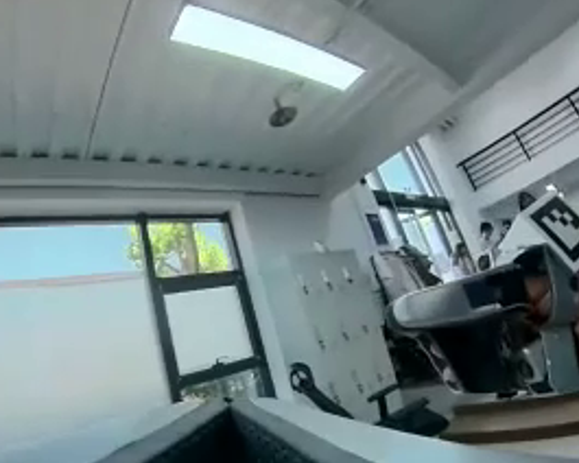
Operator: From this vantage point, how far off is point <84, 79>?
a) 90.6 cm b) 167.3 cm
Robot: b
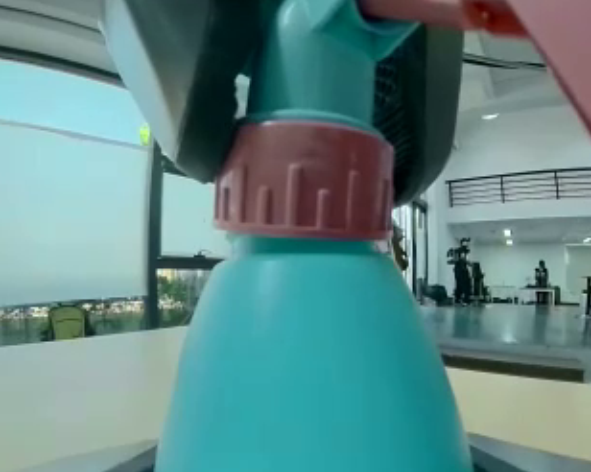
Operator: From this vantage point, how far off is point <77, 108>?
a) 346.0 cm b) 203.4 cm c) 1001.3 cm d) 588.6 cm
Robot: b
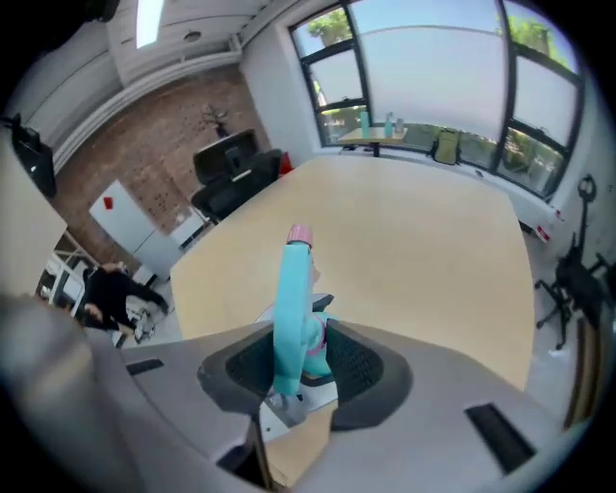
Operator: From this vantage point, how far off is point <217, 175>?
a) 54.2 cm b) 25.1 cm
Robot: a
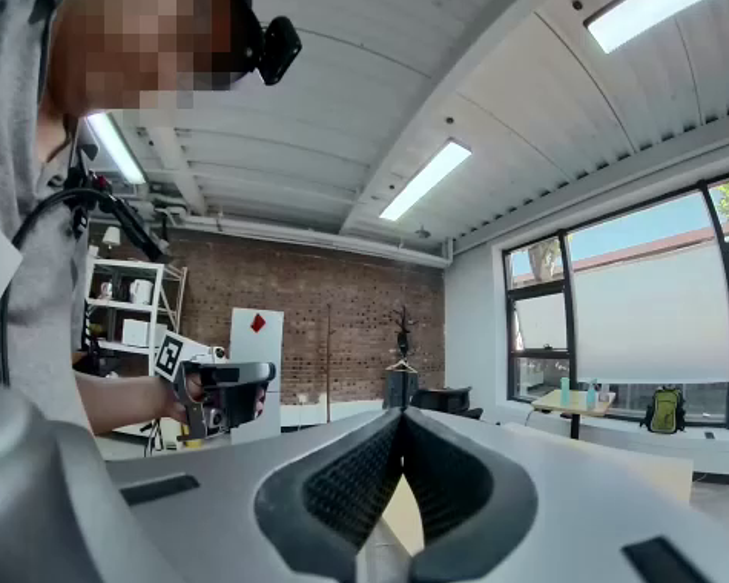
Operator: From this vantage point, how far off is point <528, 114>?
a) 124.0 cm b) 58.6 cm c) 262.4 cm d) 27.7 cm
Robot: a
